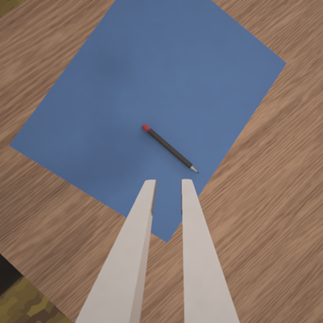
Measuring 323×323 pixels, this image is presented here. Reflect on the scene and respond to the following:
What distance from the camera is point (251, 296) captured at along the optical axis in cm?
34.4

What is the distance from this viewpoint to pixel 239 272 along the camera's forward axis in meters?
0.342

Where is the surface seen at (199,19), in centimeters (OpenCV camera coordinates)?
(6.8, -24.4, 32.7)

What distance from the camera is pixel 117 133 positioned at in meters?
0.329

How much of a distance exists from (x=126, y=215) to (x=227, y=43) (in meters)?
0.348

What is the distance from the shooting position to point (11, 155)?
12.85 inches

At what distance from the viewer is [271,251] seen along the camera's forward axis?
1.125 ft

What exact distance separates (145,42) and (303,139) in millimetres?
335

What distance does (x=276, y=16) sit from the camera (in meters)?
0.330

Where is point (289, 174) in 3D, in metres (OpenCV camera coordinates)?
(0.243, 0.024, 0.340)

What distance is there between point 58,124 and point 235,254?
1.237ft

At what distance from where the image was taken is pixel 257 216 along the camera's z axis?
0.340m

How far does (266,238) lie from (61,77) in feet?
1.475

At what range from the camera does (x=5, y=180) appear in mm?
327

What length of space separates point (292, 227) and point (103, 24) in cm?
49.1

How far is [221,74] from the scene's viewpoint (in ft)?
1.084

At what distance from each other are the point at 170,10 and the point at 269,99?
0.230 metres

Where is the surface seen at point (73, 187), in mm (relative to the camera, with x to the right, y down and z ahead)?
(-141, 42, 330)
